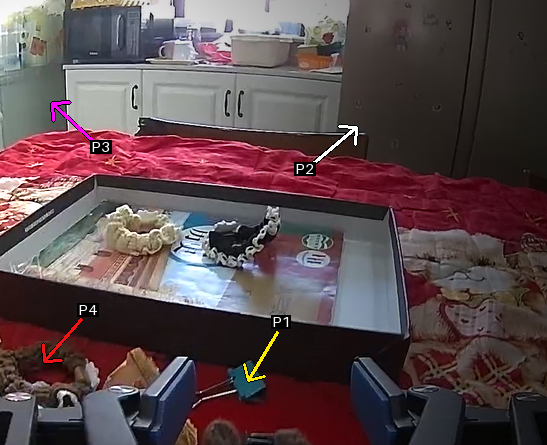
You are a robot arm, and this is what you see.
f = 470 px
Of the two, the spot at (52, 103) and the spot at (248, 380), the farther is the spot at (52, 103).
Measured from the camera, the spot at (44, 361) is 261 mm away.
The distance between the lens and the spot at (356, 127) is 1497 mm.
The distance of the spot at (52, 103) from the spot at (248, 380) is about 2386 mm.
